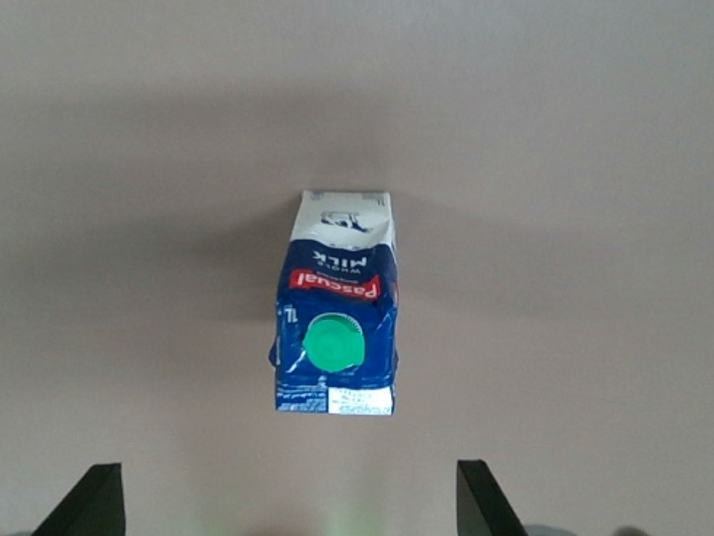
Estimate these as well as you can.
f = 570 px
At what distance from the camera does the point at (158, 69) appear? Approx. 0.447 m
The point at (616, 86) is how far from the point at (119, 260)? Approx. 0.452 m
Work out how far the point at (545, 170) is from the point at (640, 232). Approx. 0.106 m
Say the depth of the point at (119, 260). Approx. 0.513 m
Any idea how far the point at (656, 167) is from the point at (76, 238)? Approx. 0.510 m
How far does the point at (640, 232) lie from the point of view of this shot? Approx. 0.505 m
